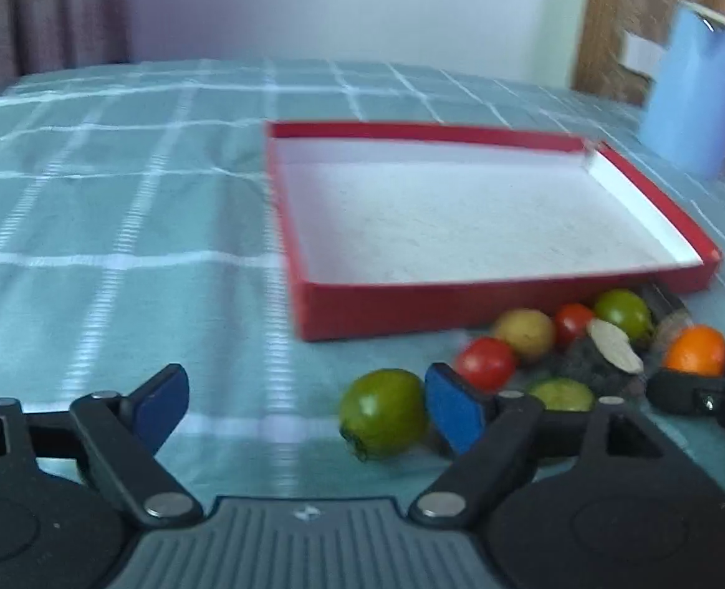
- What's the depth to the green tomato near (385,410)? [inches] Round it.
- From where the picture was taken, the green tomato near (385,410) is about 6 in away.
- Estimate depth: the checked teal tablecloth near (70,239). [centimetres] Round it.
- The depth of the checked teal tablecloth near (70,239) is 24 cm.
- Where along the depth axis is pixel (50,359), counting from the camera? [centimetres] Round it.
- From the viewpoint of this photo, pixel (50,359) is 18 cm away.
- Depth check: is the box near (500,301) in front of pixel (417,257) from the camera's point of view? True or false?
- True
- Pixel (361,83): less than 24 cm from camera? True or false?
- False
